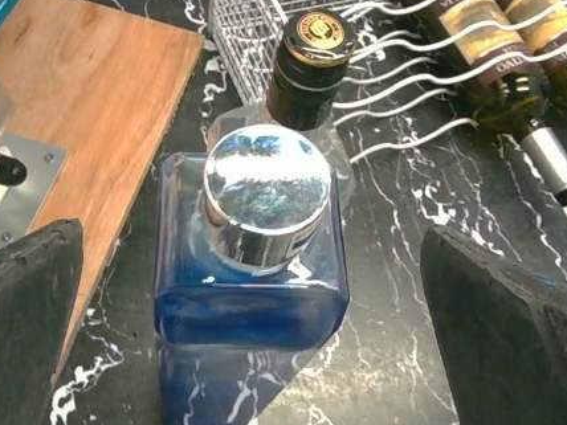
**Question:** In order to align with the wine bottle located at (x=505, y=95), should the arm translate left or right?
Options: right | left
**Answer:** right

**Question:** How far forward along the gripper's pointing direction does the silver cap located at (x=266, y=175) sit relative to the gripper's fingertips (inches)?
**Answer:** 0.6 inches

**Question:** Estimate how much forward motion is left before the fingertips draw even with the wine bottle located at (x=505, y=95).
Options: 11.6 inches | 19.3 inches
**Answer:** 11.6 inches

